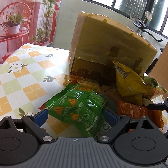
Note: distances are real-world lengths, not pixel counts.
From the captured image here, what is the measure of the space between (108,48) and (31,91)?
0.238m

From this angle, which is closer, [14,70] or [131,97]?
[131,97]

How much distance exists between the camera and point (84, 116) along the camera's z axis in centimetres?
15.3

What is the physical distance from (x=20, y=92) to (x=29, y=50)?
0.870ft

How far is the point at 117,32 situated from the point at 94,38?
0.211ft

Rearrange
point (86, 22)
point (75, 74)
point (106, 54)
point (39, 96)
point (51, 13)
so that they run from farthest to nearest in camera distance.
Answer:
1. point (51, 13)
2. point (75, 74)
3. point (106, 54)
4. point (39, 96)
5. point (86, 22)

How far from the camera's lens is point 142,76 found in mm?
266

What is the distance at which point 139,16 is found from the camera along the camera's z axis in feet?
4.055

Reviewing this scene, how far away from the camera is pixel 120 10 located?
1.220 m

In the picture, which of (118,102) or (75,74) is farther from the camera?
(75,74)

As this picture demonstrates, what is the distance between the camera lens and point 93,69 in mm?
284

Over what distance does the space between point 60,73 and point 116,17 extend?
1.527 meters

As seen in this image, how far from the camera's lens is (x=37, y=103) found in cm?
20.9

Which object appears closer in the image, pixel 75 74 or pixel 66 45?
pixel 75 74

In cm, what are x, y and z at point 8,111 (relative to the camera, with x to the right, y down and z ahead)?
(-17.1, 6.3, 16.2)

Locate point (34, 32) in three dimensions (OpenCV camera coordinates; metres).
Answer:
(-0.541, -0.586, 0.870)

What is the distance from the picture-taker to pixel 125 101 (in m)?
0.245

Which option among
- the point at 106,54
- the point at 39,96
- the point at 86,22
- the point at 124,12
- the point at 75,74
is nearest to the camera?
the point at 86,22

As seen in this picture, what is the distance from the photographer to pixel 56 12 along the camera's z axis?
0.980 metres

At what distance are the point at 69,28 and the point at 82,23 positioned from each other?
54.49 inches

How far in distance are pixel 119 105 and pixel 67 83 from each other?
0.491ft

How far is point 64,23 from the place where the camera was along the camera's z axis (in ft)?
4.198

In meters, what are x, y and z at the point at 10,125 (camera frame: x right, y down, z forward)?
(-0.065, 0.037, 0.061)
